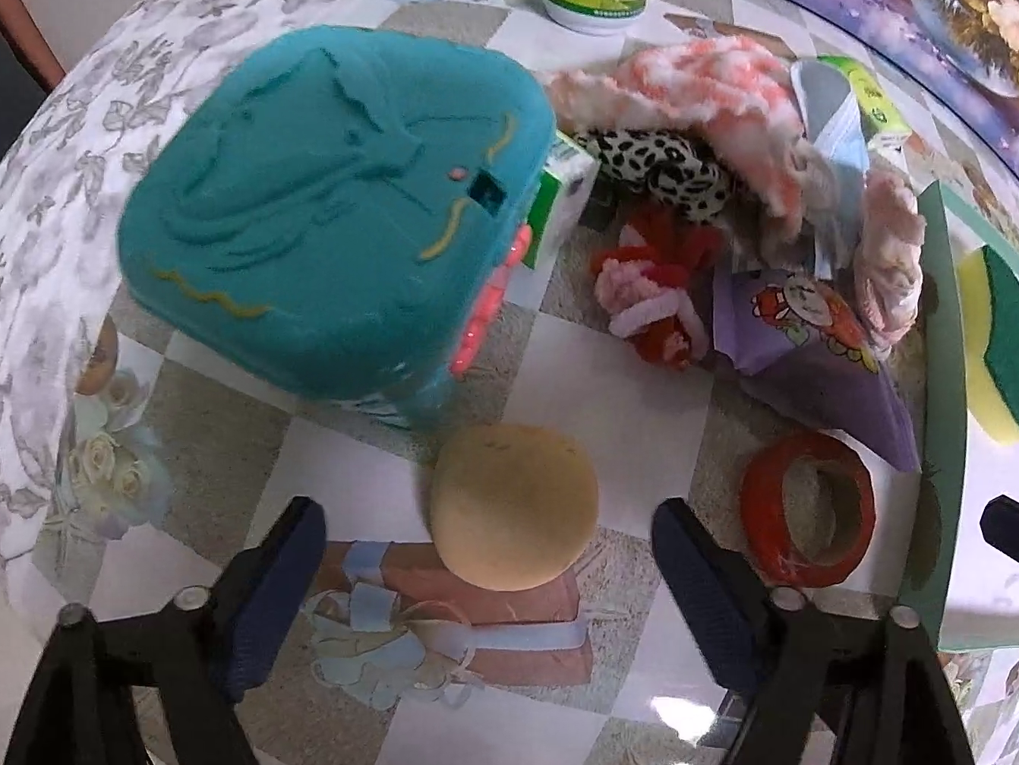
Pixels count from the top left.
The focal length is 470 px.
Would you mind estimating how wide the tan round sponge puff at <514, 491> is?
5.0 cm

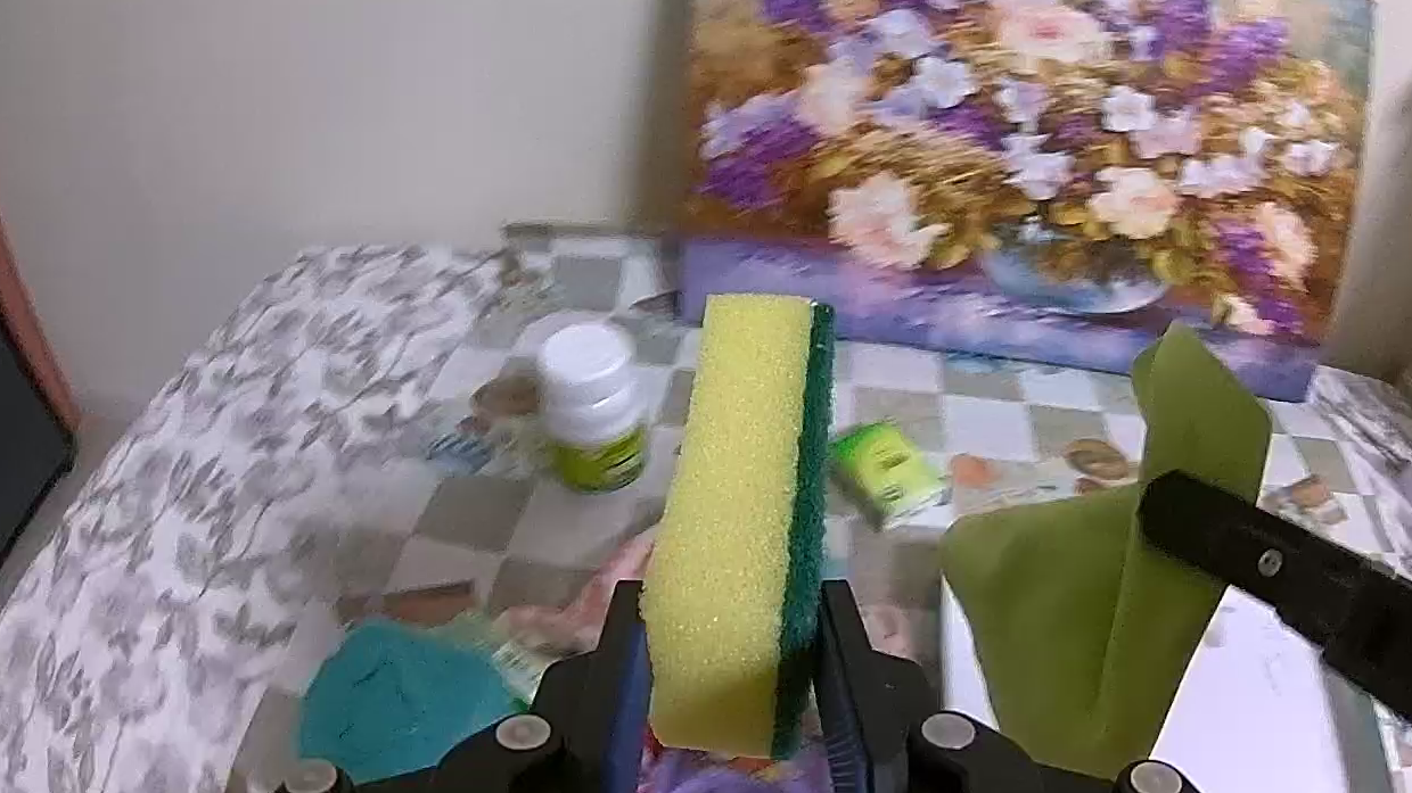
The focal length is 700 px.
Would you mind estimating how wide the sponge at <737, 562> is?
2.9 cm

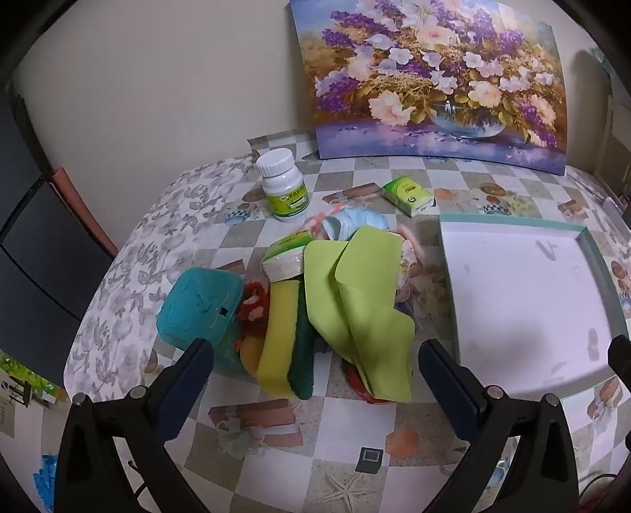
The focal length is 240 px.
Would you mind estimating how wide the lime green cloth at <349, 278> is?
7.4 cm

